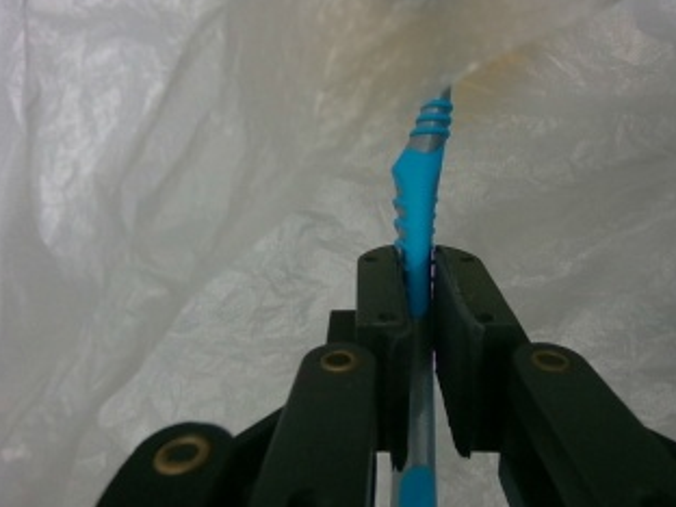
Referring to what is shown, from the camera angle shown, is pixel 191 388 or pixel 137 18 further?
pixel 137 18

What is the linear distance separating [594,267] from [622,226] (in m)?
0.02

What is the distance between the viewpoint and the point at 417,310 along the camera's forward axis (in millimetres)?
96

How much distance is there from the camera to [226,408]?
0.496ft

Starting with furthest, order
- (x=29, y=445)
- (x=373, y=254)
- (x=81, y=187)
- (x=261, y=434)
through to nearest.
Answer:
1. (x=81, y=187)
2. (x=29, y=445)
3. (x=373, y=254)
4. (x=261, y=434)

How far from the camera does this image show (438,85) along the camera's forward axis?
187 mm

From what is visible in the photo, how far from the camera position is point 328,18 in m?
0.20

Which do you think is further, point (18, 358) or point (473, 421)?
point (18, 358)

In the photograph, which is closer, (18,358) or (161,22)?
(18,358)

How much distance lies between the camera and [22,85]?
198 millimetres

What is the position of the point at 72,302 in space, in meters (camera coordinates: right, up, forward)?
(-0.090, -0.017, 0.166)

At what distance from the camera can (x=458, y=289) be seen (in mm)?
86

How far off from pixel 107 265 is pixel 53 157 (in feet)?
0.17

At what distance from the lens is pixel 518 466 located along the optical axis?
2.67 inches

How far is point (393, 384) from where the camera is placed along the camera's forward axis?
7.7 centimetres

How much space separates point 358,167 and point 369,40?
59 mm

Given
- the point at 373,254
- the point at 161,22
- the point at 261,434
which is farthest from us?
the point at 161,22

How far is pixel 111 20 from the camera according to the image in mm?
205

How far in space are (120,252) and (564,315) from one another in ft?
0.51

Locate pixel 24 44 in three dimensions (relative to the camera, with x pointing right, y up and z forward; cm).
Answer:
(-13.0, 8.7, 20.5)

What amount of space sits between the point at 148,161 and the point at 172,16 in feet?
0.23

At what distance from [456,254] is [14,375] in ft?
0.48

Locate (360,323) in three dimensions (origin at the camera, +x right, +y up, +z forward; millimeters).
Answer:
(4, -12, 79)
